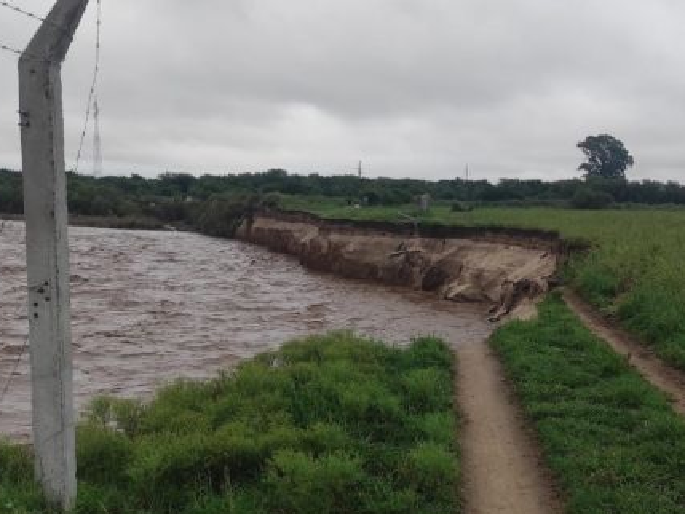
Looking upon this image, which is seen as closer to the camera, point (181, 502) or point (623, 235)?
point (181, 502)

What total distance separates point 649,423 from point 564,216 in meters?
35.2

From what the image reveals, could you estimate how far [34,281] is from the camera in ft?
18.9

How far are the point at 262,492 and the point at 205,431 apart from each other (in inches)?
60.6

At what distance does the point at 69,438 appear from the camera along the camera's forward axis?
6083 mm

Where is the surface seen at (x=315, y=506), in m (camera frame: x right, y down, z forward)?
(-0.24, 2.31, 6.70)

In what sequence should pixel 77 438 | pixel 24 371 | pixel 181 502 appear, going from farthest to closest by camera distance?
pixel 24 371 → pixel 77 438 → pixel 181 502

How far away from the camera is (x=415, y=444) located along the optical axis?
847 cm

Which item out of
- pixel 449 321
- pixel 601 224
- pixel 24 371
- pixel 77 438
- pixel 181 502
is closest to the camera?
pixel 181 502

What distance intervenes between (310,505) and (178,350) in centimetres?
1204

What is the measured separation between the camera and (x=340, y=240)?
4525cm

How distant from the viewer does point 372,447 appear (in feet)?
26.7

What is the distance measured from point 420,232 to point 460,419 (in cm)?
2847

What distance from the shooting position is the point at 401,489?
285 inches

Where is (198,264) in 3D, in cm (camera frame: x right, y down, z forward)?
(-893, 45, 4553)

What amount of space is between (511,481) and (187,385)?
5.24m

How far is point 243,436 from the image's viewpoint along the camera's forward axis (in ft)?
26.2

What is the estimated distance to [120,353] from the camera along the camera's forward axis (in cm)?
1763

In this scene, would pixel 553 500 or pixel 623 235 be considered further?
pixel 623 235

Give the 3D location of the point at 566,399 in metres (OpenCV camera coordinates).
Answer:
(3.22, 2.05, 10.28)

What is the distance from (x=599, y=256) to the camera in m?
23.0

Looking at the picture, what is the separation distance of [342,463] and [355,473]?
0.53 ft

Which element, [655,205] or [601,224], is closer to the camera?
[601,224]
